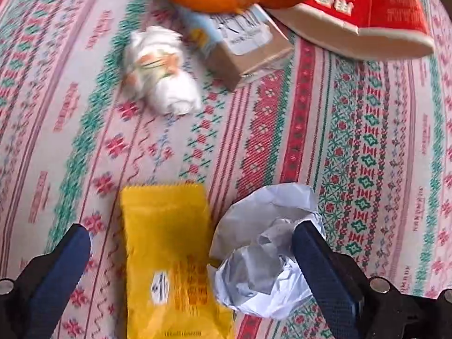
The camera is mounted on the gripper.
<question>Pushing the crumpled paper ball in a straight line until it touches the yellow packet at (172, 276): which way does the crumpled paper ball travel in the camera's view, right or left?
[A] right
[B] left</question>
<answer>[B] left</answer>
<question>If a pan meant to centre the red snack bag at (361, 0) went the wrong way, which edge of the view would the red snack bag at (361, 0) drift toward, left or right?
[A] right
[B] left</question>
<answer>[A] right</answer>
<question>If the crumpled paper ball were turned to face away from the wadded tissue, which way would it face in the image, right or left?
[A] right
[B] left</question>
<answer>[A] right</answer>
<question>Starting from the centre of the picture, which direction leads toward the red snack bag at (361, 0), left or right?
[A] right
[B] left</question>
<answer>[A] right</answer>
